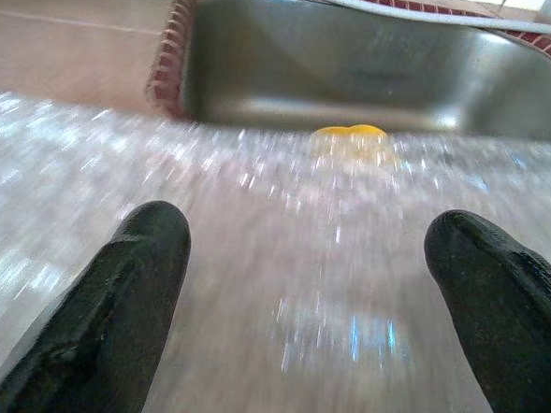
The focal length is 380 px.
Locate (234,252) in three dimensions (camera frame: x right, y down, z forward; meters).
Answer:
(-0.012, 0.014, 0.113)

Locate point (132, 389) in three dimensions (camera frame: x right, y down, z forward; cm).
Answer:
(-2.6, 3.4, 6.9)

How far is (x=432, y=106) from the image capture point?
0.51m

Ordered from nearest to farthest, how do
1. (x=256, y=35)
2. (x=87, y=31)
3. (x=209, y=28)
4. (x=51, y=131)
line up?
(x=51, y=131), (x=87, y=31), (x=209, y=28), (x=256, y=35)

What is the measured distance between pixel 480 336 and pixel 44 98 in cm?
20.5

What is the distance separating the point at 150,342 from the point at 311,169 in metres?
0.09

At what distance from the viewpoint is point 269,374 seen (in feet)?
0.30

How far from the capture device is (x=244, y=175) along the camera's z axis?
13.4 cm

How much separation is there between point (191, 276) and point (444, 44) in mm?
474

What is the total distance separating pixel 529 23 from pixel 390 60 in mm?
164

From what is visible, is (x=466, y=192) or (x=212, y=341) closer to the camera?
(x=212, y=341)

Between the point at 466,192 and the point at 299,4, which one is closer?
the point at 466,192

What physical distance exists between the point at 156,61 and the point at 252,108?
0.812 feet

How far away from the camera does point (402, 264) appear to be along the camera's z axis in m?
0.12

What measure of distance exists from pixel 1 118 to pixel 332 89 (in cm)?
40.9

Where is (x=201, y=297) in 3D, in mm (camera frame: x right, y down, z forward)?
(-20, 25, 103)

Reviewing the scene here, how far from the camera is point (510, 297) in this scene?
0.07 m

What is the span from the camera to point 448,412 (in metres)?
0.09

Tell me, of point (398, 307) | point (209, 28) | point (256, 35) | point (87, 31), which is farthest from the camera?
point (256, 35)

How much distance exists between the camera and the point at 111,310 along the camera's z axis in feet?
0.20

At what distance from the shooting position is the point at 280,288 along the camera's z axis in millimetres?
107

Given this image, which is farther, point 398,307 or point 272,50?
point 272,50

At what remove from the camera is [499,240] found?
7.9cm
